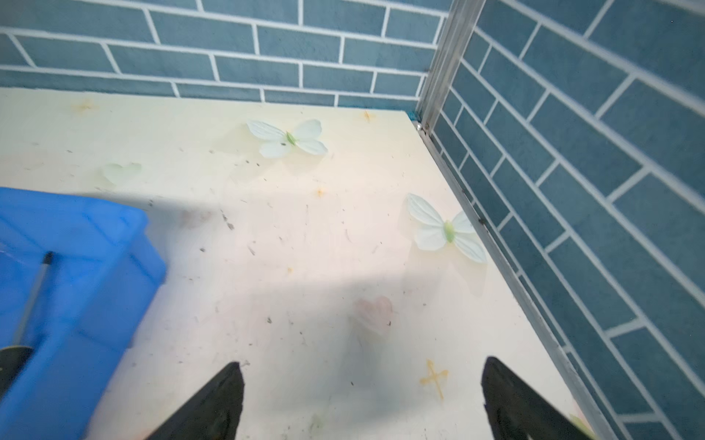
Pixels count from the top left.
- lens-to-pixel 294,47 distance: 36.6 centimetres.
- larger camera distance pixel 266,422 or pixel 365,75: Pixel 365,75.
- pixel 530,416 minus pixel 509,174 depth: -26.4 centimetres.
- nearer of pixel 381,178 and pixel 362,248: Pixel 362,248.
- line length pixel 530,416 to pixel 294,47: 44.5 centimetres.
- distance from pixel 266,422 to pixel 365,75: 45.3 centimetres.
